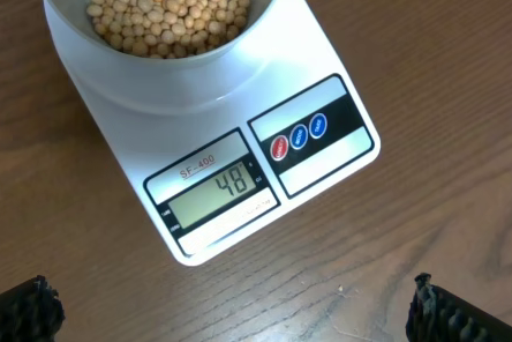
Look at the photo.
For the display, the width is 1.8 centimeters.
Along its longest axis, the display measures 5.0 centimeters.
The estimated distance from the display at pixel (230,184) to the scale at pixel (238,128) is 3.4 centimeters.
